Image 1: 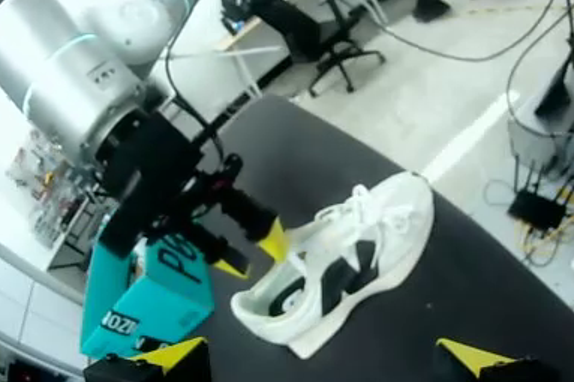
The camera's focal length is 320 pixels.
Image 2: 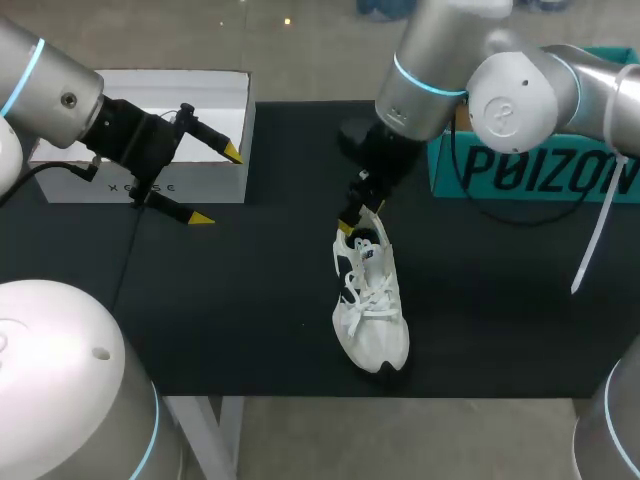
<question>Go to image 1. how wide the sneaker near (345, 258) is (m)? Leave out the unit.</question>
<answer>0.120</answer>
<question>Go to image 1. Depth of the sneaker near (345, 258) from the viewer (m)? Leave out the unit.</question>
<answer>0.364</answer>
